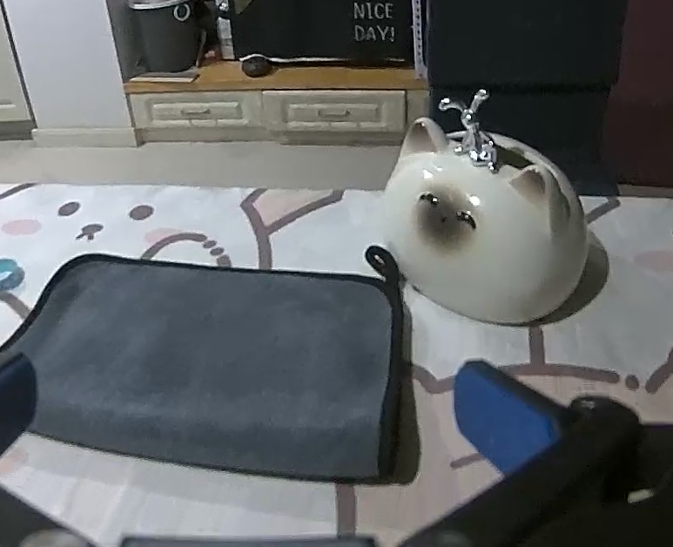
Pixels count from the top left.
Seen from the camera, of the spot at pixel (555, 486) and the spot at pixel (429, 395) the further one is the spot at pixel (429, 395).
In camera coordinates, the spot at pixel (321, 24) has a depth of 203.9 centimeters.
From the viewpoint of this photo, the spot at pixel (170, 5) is 202.2 centimeters away.
